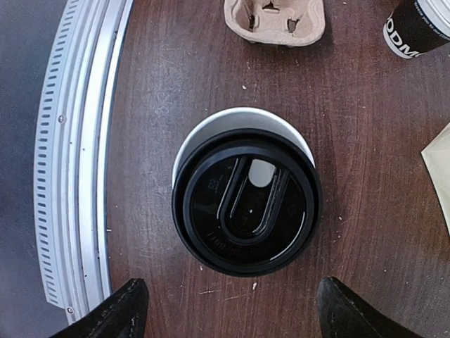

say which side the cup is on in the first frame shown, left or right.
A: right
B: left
A: right
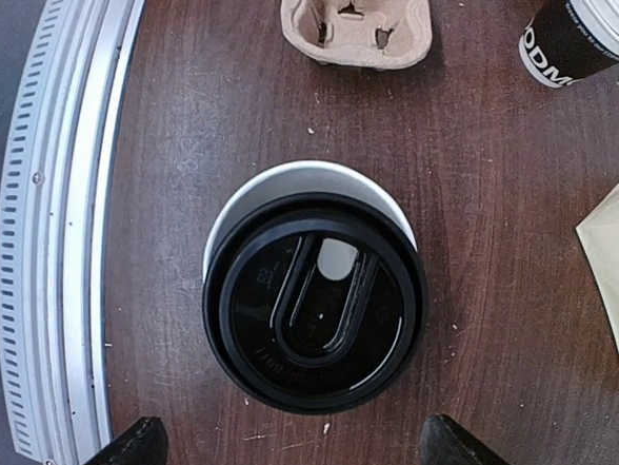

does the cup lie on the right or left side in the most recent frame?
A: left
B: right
B: right
